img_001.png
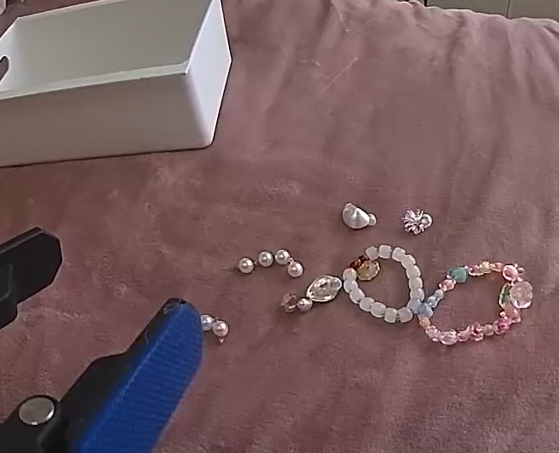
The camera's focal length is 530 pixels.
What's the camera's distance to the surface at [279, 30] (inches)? about 24.6 in
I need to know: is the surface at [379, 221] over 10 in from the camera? yes
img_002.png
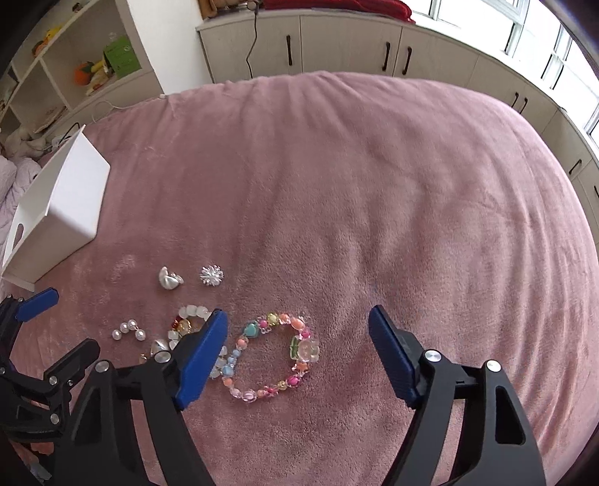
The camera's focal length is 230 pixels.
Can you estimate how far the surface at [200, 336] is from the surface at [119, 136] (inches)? about 18.1 in
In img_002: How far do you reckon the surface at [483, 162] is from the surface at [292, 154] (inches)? about 9.7 in
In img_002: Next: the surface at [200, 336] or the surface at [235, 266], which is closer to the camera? the surface at [200, 336]
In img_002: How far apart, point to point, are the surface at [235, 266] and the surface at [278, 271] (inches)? about 1.6 in
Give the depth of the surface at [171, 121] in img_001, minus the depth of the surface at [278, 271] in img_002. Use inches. 11.4 in
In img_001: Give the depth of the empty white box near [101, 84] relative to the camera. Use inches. about 17.3 in
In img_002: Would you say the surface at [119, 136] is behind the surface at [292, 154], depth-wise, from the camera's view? yes
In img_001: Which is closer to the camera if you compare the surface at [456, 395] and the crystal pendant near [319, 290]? the surface at [456, 395]
